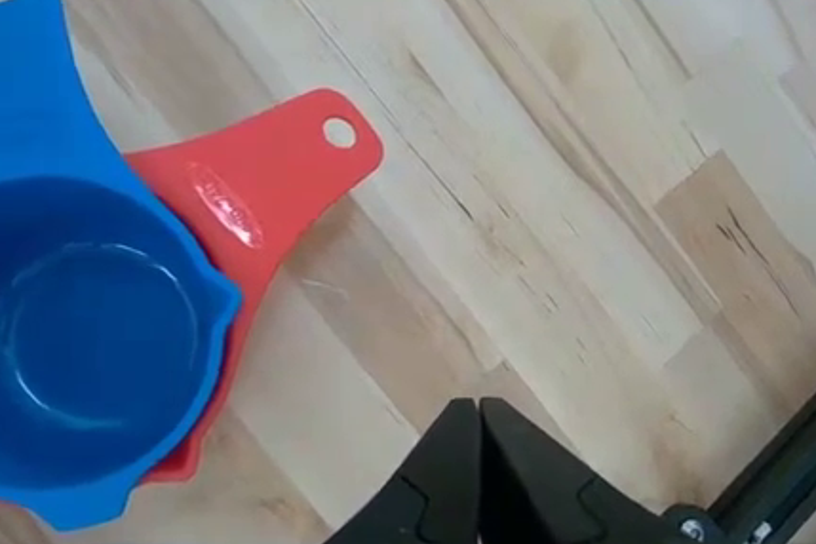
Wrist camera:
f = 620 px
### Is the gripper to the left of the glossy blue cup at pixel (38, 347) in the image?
no

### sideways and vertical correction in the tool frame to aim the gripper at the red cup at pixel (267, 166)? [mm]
left 51 mm, then up 36 mm

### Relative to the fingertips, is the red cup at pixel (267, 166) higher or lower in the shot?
higher

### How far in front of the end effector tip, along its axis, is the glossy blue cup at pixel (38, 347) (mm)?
approx. 75 mm

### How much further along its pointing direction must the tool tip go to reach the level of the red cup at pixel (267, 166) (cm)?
approx. 7.4 cm

